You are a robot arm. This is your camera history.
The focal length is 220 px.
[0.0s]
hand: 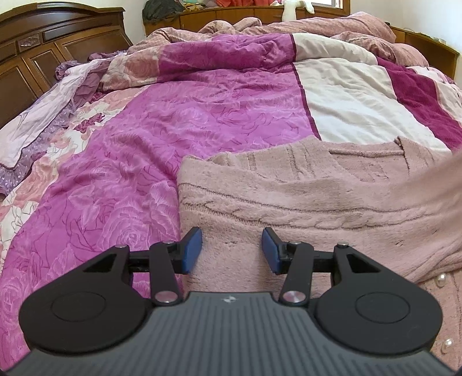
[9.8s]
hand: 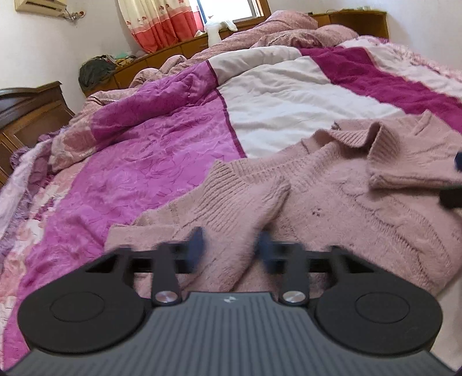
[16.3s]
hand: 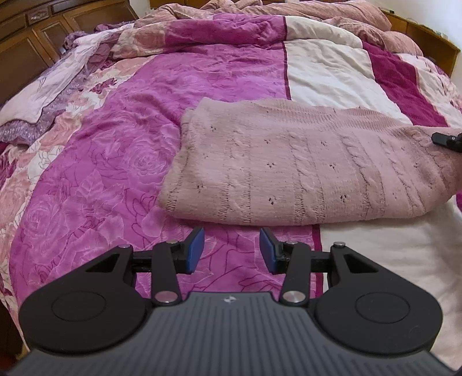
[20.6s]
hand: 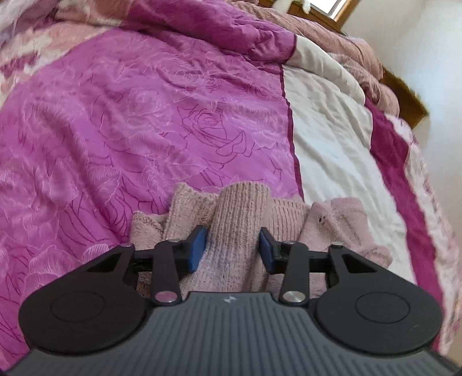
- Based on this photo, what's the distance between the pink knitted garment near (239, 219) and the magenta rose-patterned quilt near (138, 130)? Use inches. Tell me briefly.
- Roughly 5.4 inches in a straight line.
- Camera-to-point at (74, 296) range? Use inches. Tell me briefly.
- Somewhere near 2.0 inches.
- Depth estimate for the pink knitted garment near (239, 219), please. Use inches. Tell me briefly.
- I'd estimate 5.3 inches.
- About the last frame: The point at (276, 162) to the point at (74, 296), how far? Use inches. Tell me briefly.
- About 10.0 inches apart.
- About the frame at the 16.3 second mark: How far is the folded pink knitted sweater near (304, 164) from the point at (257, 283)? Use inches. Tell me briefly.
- Estimated: 5.6 inches.
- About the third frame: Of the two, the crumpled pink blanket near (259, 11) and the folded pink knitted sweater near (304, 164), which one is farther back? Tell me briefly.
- Farther: the crumpled pink blanket
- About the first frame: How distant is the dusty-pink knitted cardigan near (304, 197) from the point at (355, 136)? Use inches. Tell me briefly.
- Best guess: 7.0 inches.
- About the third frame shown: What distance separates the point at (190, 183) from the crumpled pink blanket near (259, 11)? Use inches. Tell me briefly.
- ~40.2 inches
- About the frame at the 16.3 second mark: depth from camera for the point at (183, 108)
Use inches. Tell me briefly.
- 13.8 inches.
